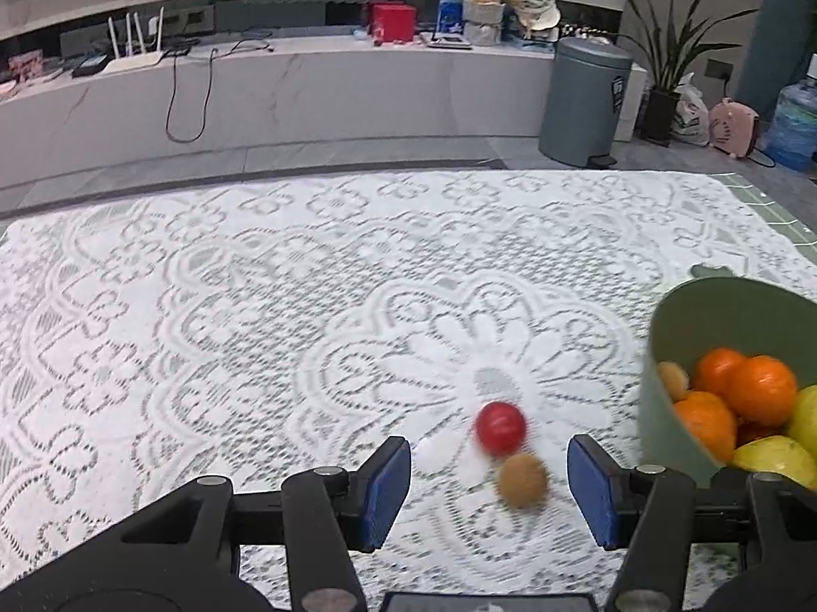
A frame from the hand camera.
What is the depth value of the grey bin? No need to be exact. 1514 mm.
How wide is the red round fruit at (499, 425), for grasping purposes? No need to be exact. 30 mm.
closer to camera: the green bowl or the red round fruit at (499, 425)? The red round fruit.
